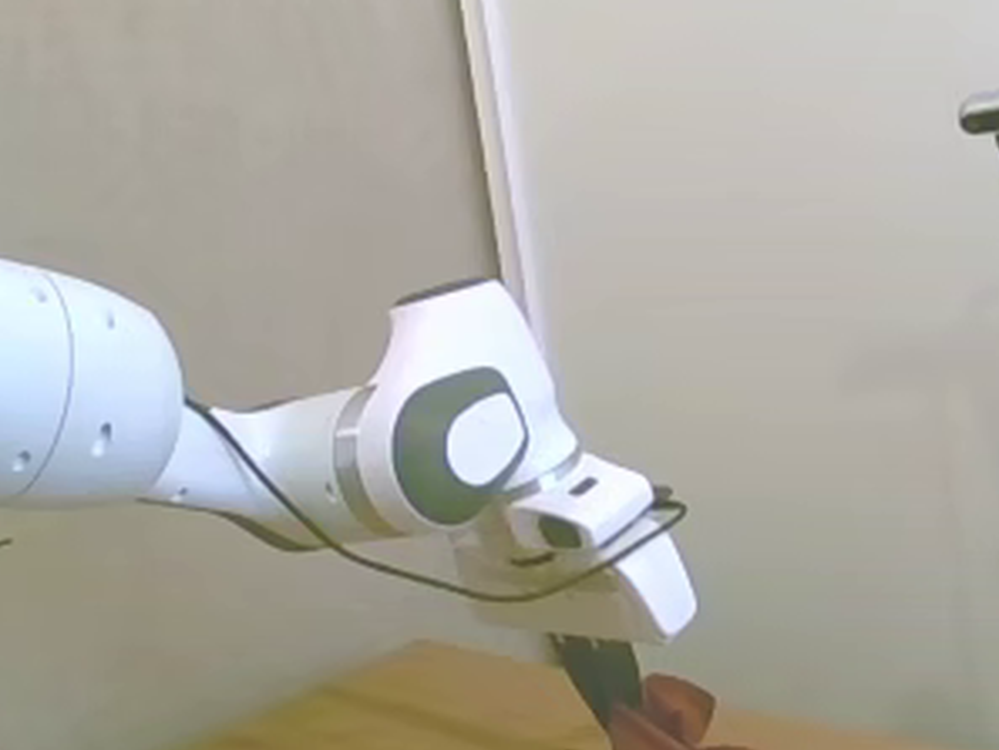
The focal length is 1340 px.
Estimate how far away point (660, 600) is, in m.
0.841
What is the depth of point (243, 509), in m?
0.802
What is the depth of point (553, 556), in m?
0.879
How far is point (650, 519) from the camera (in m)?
0.855
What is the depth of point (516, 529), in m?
0.857
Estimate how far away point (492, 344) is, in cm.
81.8
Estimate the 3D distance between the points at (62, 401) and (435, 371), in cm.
25.9
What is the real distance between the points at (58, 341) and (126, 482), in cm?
7.8
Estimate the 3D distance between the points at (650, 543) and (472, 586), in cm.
18.6
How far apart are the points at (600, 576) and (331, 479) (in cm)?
18.8
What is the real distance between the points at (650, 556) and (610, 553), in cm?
2.7
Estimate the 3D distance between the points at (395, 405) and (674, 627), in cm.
22.8
